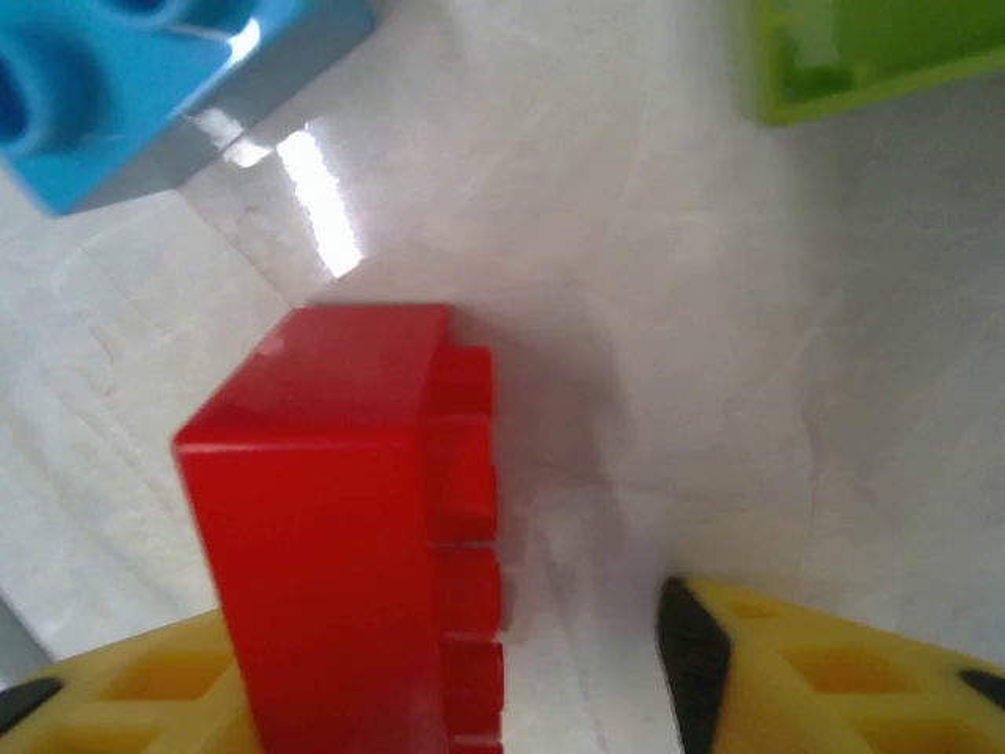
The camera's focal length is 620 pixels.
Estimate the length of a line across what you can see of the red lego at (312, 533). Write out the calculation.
Real size ≈ 2.6 cm
Edges: (203, 538), (495, 526)
Size in pixels = √((495 − 203)² + (538 − 526)²) = 292 px
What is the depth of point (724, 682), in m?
0.069
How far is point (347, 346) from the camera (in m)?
0.063
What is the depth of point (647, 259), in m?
0.069
